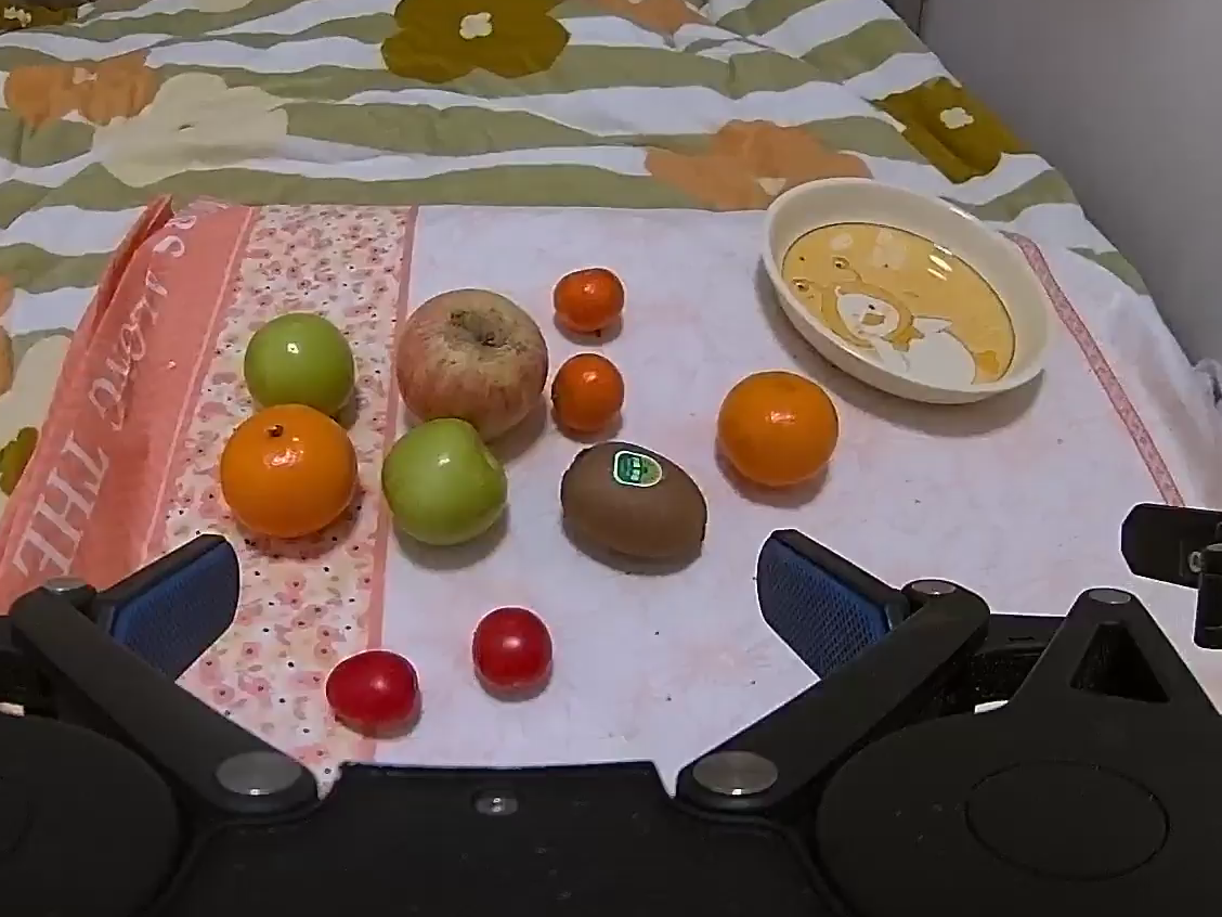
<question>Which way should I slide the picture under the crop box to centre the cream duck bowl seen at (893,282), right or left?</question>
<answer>Left.</answer>
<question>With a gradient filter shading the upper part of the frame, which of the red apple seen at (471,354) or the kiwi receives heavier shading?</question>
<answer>The red apple.</answer>
